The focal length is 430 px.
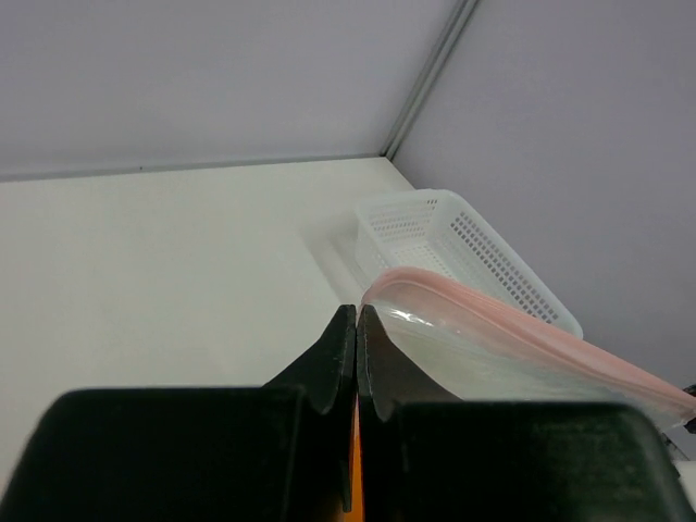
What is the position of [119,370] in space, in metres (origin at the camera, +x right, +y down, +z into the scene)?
(-0.254, 0.118, 0.456)

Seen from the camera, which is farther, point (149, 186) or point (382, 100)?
point (382, 100)

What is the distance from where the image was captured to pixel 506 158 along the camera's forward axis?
0.834m

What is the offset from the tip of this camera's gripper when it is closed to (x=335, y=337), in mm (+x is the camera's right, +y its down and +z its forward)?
(-6, 1, -37)

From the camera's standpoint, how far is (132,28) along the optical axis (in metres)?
0.532

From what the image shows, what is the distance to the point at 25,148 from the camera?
56.7cm

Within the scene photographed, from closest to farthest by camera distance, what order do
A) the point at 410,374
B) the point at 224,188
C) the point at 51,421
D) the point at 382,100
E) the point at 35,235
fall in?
1. the point at 51,421
2. the point at 410,374
3. the point at 35,235
4. the point at 224,188
5. the point at 382,100

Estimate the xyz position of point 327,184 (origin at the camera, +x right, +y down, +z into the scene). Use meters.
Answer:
(-0.051, -0.154, 0.845)

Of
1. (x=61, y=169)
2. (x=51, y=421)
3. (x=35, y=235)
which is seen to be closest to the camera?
(x=51, y=421)

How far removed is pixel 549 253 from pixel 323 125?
50.9cm

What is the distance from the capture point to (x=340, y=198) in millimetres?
831

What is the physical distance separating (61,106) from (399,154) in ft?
2.288

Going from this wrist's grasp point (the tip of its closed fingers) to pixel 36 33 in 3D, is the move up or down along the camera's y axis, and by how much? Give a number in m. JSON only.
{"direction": "up", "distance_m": 0.281}

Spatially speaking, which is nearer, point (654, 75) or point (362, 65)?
point (654, 75)

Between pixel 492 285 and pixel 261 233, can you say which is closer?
pixel 261 233

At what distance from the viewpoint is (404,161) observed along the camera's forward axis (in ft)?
3.390

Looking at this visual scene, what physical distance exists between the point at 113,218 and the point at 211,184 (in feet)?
0.564

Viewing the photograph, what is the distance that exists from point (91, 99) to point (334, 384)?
25.43 inches

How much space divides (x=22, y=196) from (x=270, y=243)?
13.12 inches

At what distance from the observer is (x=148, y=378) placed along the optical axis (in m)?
0.463

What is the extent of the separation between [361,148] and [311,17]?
0.358m

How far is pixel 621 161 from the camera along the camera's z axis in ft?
2.247

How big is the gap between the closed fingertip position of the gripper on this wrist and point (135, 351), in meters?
0.418

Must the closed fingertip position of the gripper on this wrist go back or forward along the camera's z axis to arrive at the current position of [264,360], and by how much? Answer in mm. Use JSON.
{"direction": "forward", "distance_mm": 383}

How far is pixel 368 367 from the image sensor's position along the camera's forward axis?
0.305 ft

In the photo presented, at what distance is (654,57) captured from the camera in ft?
2.047

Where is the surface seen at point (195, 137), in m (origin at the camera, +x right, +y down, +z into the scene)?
(-0.265, -0.207, 0.707)
